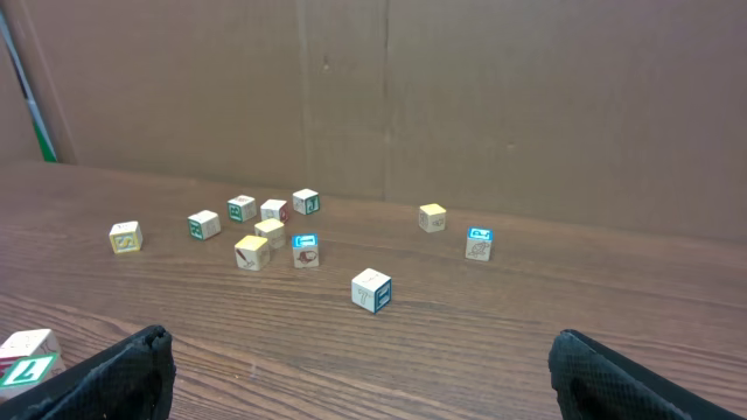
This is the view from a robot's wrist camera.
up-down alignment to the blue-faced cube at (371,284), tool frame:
16 cm down.
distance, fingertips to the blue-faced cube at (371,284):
30 cm.
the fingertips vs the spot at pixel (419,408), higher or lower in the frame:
Higher.
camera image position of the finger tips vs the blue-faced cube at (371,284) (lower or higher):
Lower.
